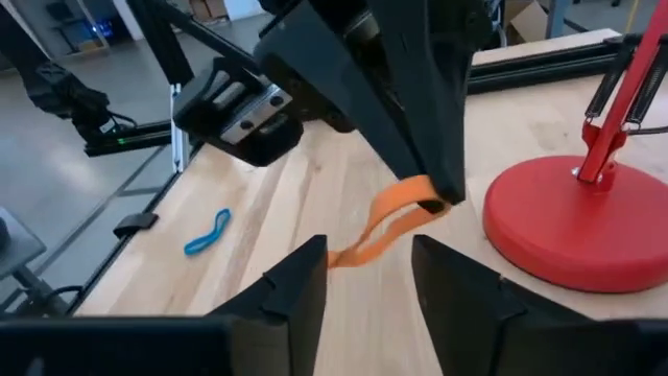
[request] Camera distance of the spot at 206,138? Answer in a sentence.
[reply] The z-distance from the camera to the spot at 206,138 is 16.0 centimetres.
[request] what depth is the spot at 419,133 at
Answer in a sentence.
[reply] In camera coordinates, the spot at 419,133 has a depth of 9.0 centimetres.
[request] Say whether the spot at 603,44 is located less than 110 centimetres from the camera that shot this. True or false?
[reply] True.
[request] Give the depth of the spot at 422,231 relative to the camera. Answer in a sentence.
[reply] Relative to the camera, the spot at 422,231 sits at a depth of 33.0 centimetres.
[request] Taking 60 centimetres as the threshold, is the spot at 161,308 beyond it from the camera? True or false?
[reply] False.
